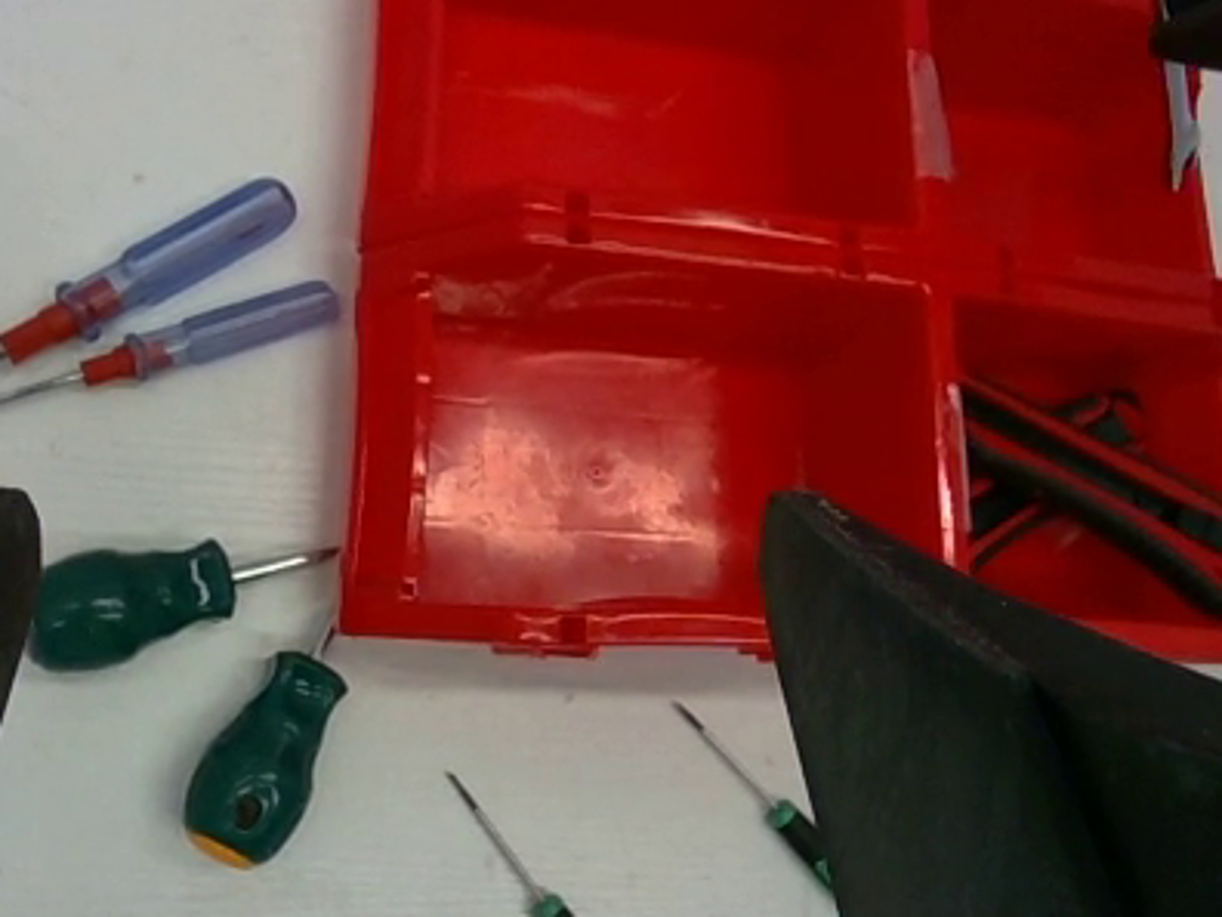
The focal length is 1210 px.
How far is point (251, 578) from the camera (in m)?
0.372
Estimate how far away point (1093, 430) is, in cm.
45.1
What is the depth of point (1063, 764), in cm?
7.8
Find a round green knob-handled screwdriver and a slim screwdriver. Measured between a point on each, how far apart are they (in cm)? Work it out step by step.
Round green knob-handled screwdriver: at (251, 791), depth: about 32.9 cm
Slim screwdriver: at (791, 832), depth: about 40.0 cm
Difference in the image plane: about 17.3 cm
Depth difference = 40.0 - 32.9 = 7.1 cm
Total distance = sqrt(difference in the image plane^2 + depth difference^2) = sqrt(17.3^2 + 7.1^2) = 18.7 cm
